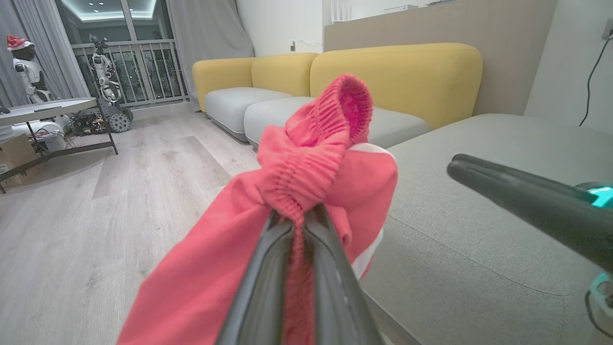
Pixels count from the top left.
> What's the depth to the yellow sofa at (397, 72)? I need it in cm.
about 129 centimeters
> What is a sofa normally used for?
It is used for sitting or lounging on.
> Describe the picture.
A gripper holds a pinkish-red piece of fabric in a living room with a yellow and grey sofa, a pale wood floor and robots near the window.
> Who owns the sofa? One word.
Unknown
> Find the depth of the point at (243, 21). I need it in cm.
about 344 centimeters
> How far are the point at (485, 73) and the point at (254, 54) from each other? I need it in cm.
about 305 centimeters
